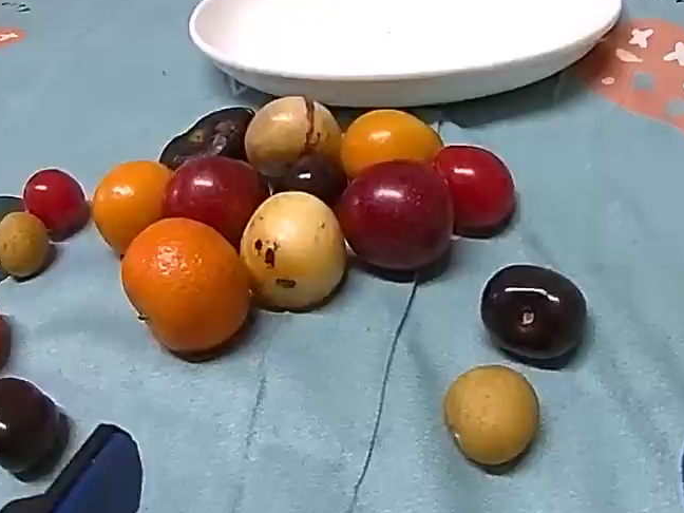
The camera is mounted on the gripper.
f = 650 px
### Set the gripper width for the small yellow-green fruit located at column 491, row 409: how wide is it?
2.5 cm

### For the small yellow-green fruit located at column 491, row 409 and the small yellow fruit located at column 22, row 236, whose distance to the camera is larger?
the small yellow fruit

### depth from camera for the white oval plate located at column 385, row 18
40.2 cm

